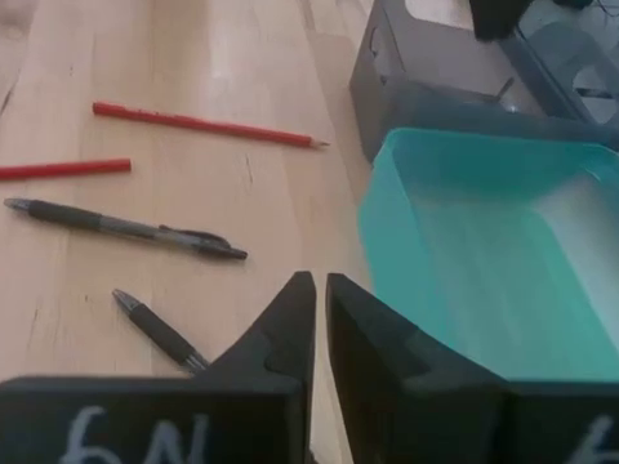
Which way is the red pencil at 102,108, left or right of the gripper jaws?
left
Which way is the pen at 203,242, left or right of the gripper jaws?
left
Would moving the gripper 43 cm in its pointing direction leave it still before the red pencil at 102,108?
no
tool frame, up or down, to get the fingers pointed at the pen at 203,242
down
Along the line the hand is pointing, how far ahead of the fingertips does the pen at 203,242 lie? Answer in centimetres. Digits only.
14.0
